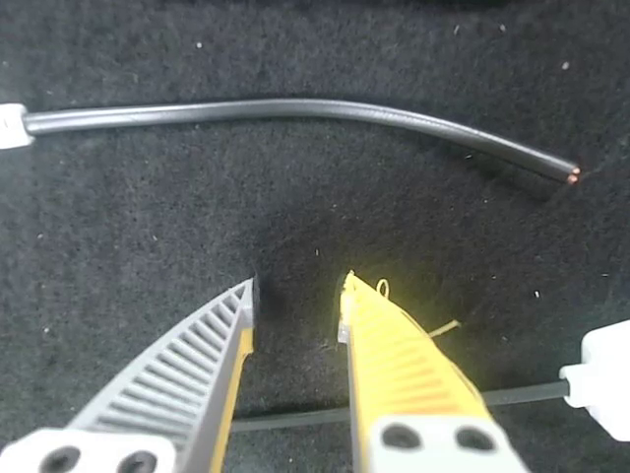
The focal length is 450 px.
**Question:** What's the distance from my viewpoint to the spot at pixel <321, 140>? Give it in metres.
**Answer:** I'd say 0.115 m.

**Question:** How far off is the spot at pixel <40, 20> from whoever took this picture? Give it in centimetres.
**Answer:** 10.5 cm, roughly.

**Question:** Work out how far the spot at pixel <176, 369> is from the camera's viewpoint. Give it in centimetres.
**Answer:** The camera is 8.9 cm from the spot at pixel <176, 369>.

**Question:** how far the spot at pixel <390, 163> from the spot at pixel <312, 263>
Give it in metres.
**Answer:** About 0.034 m, straight-line.

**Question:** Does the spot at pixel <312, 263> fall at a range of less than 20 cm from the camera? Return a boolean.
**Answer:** true

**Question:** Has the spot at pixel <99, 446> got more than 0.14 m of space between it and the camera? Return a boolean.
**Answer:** false

